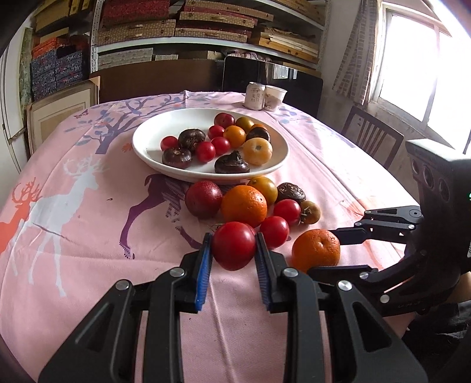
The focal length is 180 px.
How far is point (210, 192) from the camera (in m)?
0.176
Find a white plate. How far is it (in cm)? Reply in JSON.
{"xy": [147, 138], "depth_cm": 27.0}
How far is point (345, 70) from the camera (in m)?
1.081
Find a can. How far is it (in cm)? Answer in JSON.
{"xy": [254, 96], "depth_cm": 51.9}
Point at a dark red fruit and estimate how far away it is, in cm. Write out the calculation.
Position in the image: (203, 199)
Edge pixels: (193, 215), (213, 183)
Apparent size = sqrt((213 - 193)^2 + (215 - 183)^2) = 38 px
Physical size: about 3.9 cm
Distance from the camera = focal length * physical size / apparent size = 180 * 3.9 / 38 = 18.5 cm
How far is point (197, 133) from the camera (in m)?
0.246
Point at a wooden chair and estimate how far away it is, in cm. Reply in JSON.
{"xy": [371, 137], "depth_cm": 73.9}
